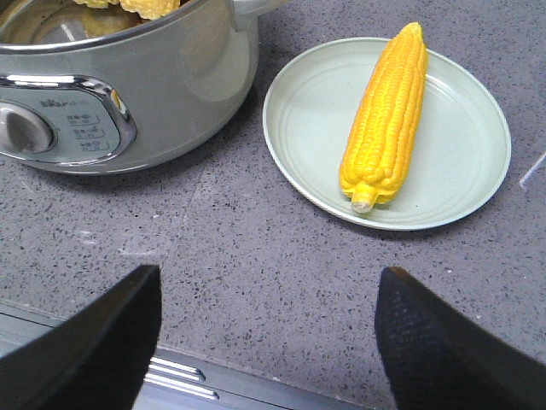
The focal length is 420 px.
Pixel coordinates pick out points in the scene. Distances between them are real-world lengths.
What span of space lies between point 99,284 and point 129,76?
146 millimetres

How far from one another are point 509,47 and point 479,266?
261 millimetres

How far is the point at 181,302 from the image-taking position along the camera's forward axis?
292 mm

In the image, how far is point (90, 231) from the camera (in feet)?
1.043

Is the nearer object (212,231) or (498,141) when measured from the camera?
(212,231)

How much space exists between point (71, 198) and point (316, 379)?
0.742ft

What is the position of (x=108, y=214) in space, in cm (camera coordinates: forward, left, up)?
(32.6, 12.7, -1.7)

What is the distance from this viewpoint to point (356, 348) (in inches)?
11.05

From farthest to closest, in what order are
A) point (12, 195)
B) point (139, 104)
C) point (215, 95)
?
point (12, 195) → point (215, 95) → point (139, 104)

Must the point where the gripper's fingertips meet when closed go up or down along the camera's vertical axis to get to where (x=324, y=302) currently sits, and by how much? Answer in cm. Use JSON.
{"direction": "down", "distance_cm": 4.7}

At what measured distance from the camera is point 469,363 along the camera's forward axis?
0.073m

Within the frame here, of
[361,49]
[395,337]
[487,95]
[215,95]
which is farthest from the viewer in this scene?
[361,49]

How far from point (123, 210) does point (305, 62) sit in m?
0.205

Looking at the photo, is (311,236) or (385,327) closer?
(385,327)

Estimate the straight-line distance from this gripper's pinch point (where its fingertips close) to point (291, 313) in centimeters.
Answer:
17.9

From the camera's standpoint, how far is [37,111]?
0.247m

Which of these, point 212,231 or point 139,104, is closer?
point 139,104

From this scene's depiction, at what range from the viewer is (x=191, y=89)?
0.283 meters

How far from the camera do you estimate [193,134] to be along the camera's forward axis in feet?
1.027

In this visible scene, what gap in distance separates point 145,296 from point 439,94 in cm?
35.6

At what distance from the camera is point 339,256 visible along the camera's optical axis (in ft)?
1.028

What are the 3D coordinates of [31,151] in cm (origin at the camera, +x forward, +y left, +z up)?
(27.1, 15.5, 2.6)

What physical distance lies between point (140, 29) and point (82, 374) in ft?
0.682

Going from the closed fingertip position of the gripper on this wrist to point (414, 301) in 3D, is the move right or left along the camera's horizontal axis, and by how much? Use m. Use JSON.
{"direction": "right", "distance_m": 0.032}

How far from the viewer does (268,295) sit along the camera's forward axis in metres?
0.297

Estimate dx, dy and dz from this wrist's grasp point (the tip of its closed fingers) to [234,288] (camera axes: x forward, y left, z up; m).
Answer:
(0.178, 0.028, -0.038)

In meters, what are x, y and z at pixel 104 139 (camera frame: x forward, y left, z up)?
(0.271, 0.108, 0.034)
